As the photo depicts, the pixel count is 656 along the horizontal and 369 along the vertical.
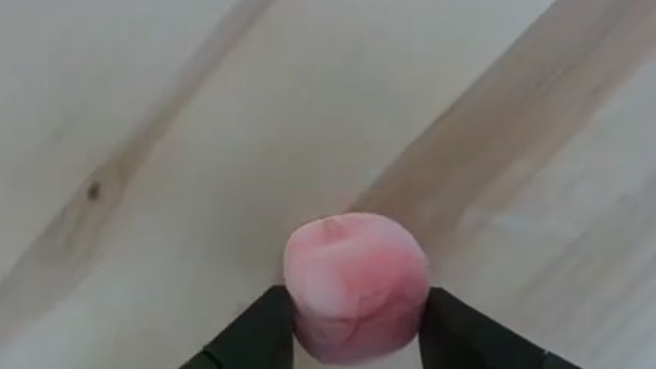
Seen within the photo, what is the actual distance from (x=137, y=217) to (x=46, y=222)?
0.068 feet

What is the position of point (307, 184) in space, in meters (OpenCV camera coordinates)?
(-0.005, 0.000, 0.117)

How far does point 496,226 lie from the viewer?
0.123m

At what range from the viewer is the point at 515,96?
0.379 feet

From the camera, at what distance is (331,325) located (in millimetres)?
96

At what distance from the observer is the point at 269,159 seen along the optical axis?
115mm

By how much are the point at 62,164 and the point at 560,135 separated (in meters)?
0.112

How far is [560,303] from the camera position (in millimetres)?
129

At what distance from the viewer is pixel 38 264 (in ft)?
0.383

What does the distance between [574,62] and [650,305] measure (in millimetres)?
67

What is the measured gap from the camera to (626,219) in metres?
0.125

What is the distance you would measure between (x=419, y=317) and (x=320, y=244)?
2.5cm

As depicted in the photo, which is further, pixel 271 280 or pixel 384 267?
pixel 271 280

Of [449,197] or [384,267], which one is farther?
[449,197]

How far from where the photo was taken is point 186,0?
0.106m

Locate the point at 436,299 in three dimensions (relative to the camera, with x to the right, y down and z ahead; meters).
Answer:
(0.021, 0.022, 0.097)

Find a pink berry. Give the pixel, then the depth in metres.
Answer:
[357,284], 0.096 metres
